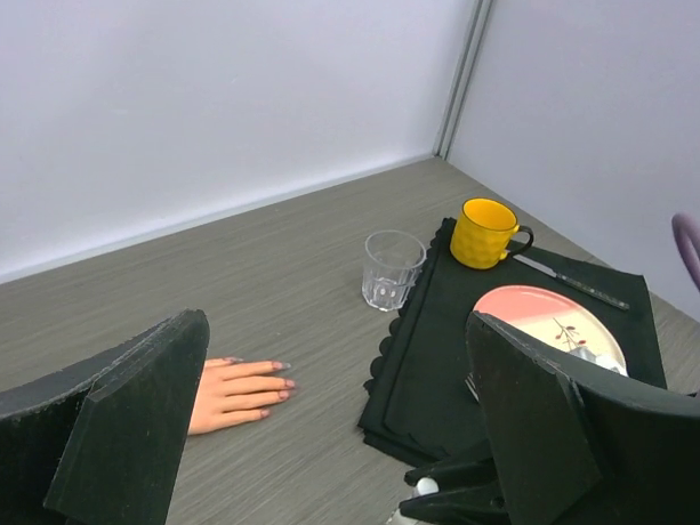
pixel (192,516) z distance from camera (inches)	16
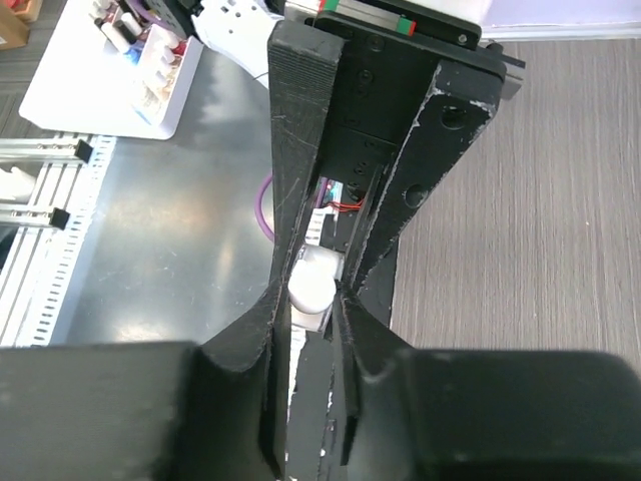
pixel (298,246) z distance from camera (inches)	6
